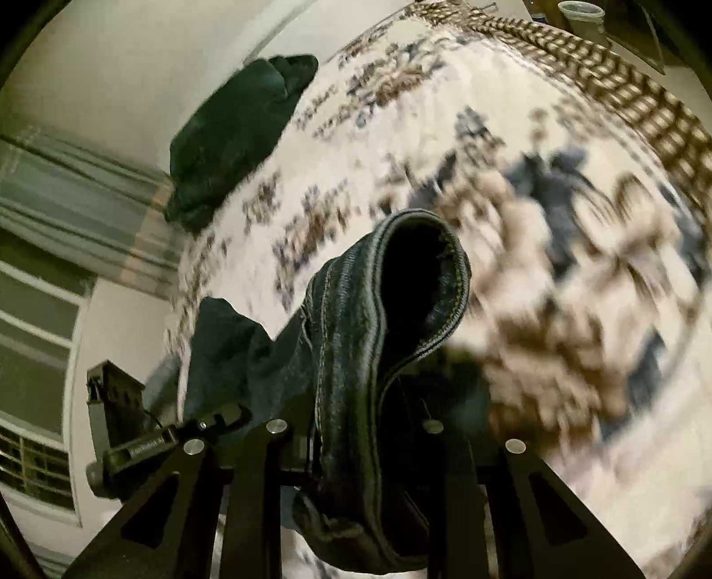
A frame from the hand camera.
I'd like to know the distance between point (516,199) and point (259,136). I need it in inches.
33.0 inches
Point (398,64) — depth (inches)?
17.4 inches
Check whether point (259,136) lies at a greater depth than point (140,190). Yes or no?
No
Tell me the distance between the camera and point (493,111). I need it in inches.
10.2 inches
What is the depth value of point (406,189) (inches)?
12.9 inches
Work out which of point (390,200) and point (516,199) is closer to the camera.
Point (516,199)
Estimate, in the real 3D scene, the distance from point (398,64) to point (390,200). I need it in inches.
15.4 inches
